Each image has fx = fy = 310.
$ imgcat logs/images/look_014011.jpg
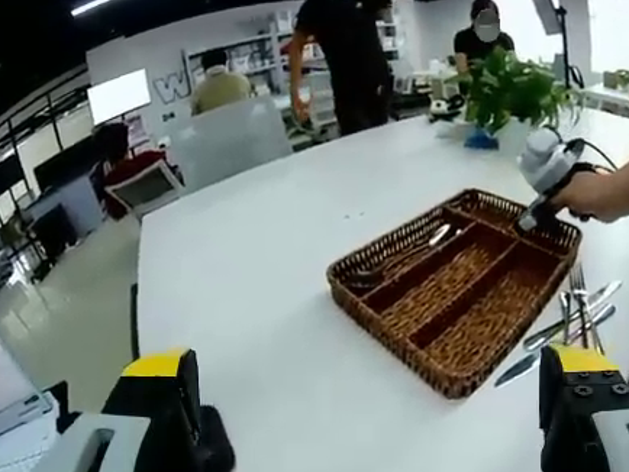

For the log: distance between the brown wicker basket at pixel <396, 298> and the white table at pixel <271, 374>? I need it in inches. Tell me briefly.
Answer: Around 7.7 inches, point to point.
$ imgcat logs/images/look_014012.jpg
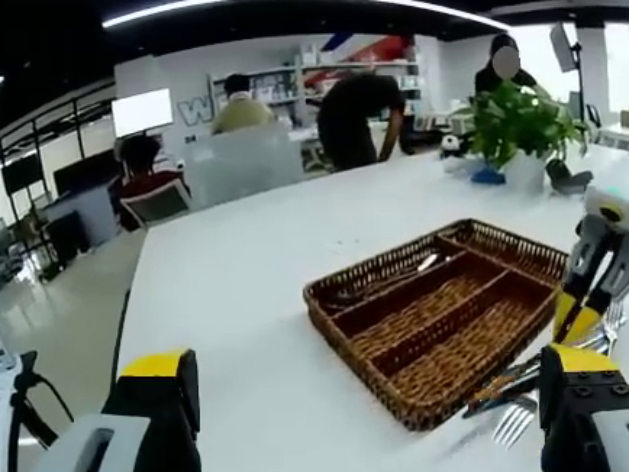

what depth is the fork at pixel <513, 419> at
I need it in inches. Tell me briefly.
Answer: It's 8.3 inches away.
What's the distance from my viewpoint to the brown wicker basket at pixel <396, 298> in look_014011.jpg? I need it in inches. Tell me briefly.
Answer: Roughly 16.1 inches from the viewpoint.
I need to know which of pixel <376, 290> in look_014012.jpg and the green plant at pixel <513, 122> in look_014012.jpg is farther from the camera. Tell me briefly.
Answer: That would be the green plant at pixel <513, 122> in look_014012.jpg.
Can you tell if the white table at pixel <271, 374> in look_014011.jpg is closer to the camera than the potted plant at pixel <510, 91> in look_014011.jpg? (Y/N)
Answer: Y
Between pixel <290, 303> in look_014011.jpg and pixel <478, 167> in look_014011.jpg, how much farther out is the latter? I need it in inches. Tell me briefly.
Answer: 11.0 inches more distance.
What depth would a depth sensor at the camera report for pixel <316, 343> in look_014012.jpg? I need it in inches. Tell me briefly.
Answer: Pixel <316, 343> in look_014012.jpg sits about 15.2 inches away.
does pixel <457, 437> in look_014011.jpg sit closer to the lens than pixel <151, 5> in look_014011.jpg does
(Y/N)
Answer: Y
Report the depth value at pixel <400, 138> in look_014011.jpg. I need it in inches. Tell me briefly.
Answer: It's about 42.8 inches away.
